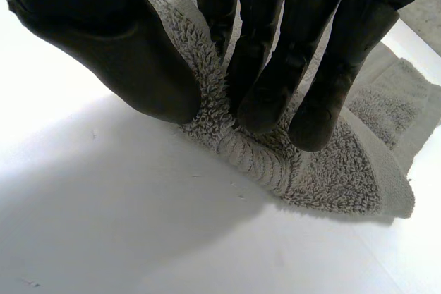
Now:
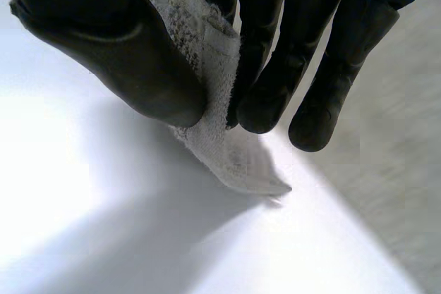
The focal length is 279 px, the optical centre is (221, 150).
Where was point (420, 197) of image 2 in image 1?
out of view
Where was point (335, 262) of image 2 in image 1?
out of view
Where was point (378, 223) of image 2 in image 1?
out of view
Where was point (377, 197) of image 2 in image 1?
out of view
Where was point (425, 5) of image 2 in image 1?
out of view
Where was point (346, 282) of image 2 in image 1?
out of view
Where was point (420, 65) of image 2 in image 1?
out of view
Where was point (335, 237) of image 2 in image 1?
out of view
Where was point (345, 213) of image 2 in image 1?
out of view
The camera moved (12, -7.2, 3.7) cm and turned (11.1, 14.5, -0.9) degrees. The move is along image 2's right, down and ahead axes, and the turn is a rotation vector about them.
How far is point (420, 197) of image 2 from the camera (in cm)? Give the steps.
In image 1: out of view, so can't triangulate
Depth by eye ≈ 48.9 cm
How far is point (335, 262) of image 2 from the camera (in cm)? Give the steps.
In image 1: out of view, so can't triangulate
Depth by eye ≈ 45.0 cm
